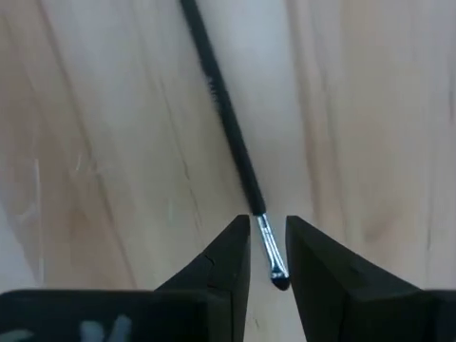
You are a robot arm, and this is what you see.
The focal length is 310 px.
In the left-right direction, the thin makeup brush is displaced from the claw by 0.7 centimetres to the right.
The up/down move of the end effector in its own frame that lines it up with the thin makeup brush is 3.2 centimetres down.
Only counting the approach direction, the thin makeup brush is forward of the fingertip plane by 1.0 centimetres.
